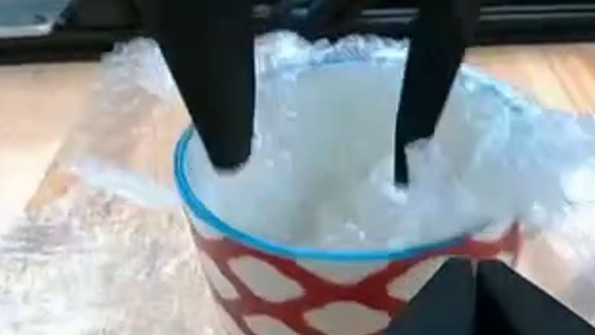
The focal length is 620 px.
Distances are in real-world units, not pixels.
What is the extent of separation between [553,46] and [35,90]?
0.33 m

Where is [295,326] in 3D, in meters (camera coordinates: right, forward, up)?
(0.000, 0.151, -0.038)

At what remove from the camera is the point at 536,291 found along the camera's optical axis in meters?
0.08

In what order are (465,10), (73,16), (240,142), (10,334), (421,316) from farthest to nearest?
(73,16) > (10,334) > (240,142) > (465,10) > (421,316)

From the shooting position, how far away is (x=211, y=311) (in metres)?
0.24

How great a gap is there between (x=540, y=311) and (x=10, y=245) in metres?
0.26

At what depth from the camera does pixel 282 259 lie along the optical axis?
140 millimetres

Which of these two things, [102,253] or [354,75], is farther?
[102,253]

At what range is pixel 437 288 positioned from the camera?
3.49 inches

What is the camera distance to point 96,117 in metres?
0.37

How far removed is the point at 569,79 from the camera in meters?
0.36

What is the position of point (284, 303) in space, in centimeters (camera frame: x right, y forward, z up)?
(-0.2, 14.7, -3.2)

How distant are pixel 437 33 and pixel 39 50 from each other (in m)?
0.37

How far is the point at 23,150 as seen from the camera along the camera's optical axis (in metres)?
0.35

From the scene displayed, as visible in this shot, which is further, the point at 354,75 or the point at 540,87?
the point at 540,87

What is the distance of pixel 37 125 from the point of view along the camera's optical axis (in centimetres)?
36.7

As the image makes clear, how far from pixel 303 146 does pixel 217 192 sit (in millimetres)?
36

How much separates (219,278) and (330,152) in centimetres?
6.0

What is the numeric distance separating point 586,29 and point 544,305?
14.68 inches

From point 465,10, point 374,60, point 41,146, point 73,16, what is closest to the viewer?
point 465,10

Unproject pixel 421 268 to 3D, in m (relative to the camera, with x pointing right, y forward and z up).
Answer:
(0.028, 0.136, -0.023)

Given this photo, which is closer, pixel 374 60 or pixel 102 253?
pixel 374 60

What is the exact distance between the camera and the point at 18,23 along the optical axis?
43.9 centimetres
